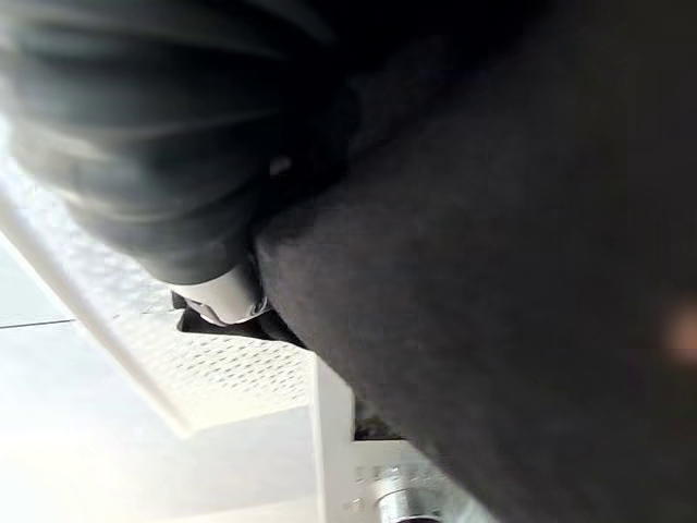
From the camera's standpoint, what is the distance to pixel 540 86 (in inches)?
2.46

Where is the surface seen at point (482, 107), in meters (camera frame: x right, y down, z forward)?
(0.029, -0.032, 0.066)

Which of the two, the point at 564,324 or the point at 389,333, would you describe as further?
the point at 389,333

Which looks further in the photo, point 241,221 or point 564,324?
point 241,221

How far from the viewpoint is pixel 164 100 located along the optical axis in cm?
6.0

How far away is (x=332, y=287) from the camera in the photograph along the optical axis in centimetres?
7.7

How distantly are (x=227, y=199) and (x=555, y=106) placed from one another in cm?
6.3

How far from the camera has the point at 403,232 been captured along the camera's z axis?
0.209ft

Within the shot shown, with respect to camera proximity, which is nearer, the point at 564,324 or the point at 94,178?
the point at 564,324

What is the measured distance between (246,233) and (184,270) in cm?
1.8

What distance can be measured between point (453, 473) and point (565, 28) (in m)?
0.084

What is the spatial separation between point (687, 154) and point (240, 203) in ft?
0.230

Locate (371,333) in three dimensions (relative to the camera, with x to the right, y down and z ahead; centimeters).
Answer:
(0.9, 1.2, 7.3)

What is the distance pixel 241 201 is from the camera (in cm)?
7.5

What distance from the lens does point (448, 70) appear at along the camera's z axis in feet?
0.219

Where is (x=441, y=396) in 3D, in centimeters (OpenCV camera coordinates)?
(2.0, 2.2, 6.3)

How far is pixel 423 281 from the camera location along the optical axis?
0.202 ft

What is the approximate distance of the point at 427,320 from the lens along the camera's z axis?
2.44 inches

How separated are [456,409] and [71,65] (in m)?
0.088

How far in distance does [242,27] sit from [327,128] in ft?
0.078

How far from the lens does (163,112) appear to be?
0.199 ft
